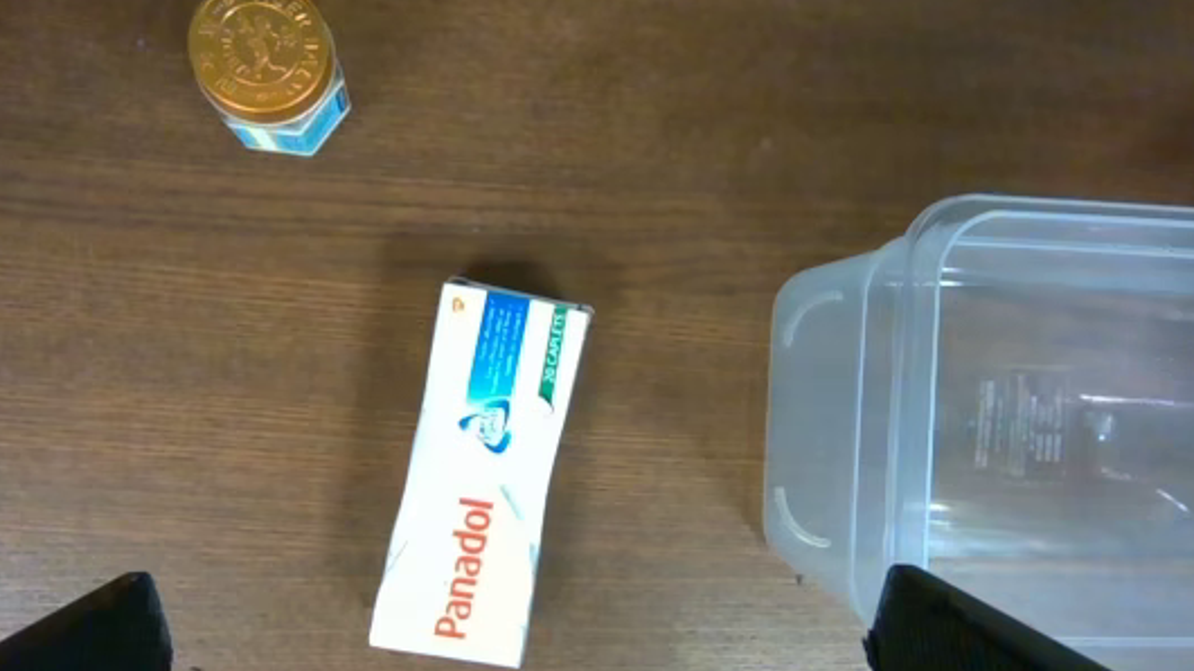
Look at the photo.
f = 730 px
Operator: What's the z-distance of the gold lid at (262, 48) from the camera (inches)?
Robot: 8.1 inches
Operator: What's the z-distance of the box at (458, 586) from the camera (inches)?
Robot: 9.2 inches
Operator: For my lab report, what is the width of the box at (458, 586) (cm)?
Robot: 4.4 centimetres
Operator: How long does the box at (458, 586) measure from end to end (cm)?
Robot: 11.9 centimetres
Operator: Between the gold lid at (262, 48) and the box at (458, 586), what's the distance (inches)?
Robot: 6.8 inches
